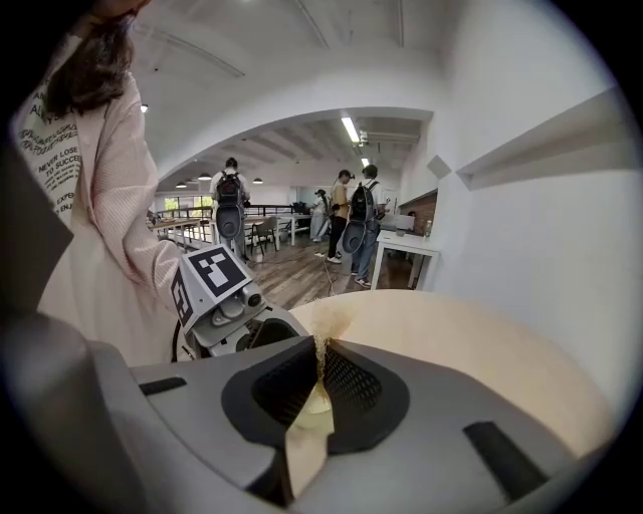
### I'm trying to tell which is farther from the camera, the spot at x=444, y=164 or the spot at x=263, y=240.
The spot at x=263, y=240

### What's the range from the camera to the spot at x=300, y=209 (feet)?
Approximately 15.6ft

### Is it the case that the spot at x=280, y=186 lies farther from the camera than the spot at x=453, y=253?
Yes

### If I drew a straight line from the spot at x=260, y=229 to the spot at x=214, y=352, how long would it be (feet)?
Approximately 9.8ft

